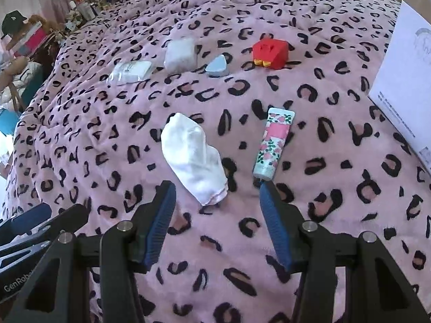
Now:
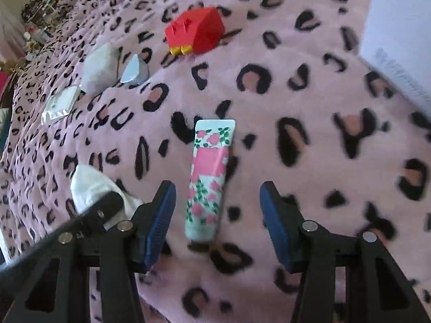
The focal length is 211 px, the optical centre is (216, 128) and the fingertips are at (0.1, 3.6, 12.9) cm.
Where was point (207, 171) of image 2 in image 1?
[276, 135]
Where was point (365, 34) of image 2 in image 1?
[374, 82]
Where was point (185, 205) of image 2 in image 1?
[256, 155]
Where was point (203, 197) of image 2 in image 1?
[272, 149]
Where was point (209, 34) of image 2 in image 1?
[281, 59]
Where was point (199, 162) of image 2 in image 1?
[271, 130]
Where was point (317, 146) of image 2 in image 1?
[338, 135]
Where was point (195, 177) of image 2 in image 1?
[268, 138]
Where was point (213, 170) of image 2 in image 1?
[280, 135]
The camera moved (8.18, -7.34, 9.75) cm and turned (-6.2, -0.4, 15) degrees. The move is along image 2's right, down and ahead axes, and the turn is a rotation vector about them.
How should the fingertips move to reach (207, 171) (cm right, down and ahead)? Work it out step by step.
Same point in image 1: (276, 135)
Lens distortion: small
With the camera's turn undone = (276, 135) rotated by (6.2, 0.4, -15) degrees = (275, 96)
Parallax in y = 96 − 171 = -75 px
Pixels from centre = 96 − 128 = -32 px
Depth = (focal length × move down − pixels from centre × move ahead) / parallax = (211 × (-7.34) − (-32) × 9.75) / (-75) = (-1548.74 − (-312)) / (-75) = -1236.74 / (-75) = 16.5 cm
Right of the camera = (x − centre x) × depth / focal length = (207 − 216) × 16.5 / 211 = -0.7 cm
Down from the camera = (y − centre y) × depth / focal length = (171 − 128) × 16.5 / 211 = 3.4 cm
From the fingertips = (right, down, depth) − fingertips = (-0.7, 3.4, 16.5) − (0.1, 3.6, 12.9) = (-0.8, -0.2, 3.6) cm
Between the fingers? no
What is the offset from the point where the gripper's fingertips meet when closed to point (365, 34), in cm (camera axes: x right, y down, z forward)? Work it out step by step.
Same point in image 1: (374, 82)
Lens distortion: too large to triangulate
Depth by eye ≈ 13.2 cm
Right of the camera ≈ 12.7 cm
Down from the camera ≈ -8.1 cm
From the fingertips = (right, down, depth) − fingertips = (12.7, -8.1, 13.2) − (0.1, 3.6, 12.9) = (12.6, -11.7, 0.3) cm
Between the fingers? no
